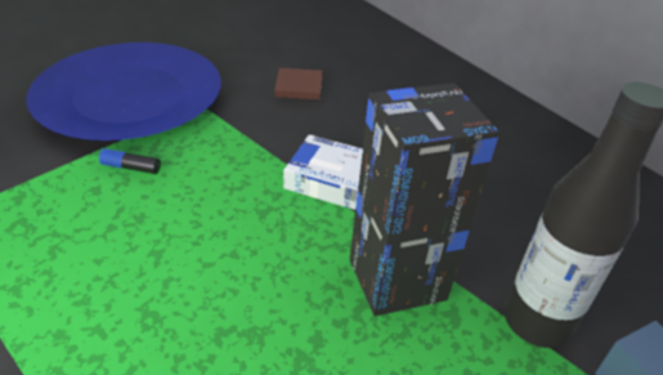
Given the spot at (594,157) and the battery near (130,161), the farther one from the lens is the battery near (130,161).
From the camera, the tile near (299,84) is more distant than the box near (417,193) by 14.2 in.
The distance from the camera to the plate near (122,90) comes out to 29.0 in.
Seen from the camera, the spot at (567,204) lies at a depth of 15.8 in.
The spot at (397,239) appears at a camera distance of 17.1 in.
